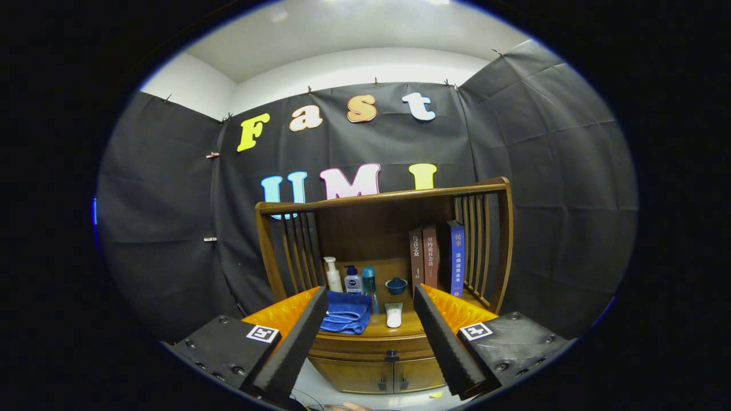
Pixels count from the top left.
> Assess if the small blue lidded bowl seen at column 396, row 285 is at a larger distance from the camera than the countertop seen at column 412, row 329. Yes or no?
Yes
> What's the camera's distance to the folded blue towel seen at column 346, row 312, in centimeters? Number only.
41.1
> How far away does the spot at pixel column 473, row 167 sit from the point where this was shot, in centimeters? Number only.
106.6
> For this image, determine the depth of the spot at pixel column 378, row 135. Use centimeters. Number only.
108.8
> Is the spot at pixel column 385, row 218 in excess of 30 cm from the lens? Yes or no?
Yes
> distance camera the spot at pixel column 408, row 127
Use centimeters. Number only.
108.9
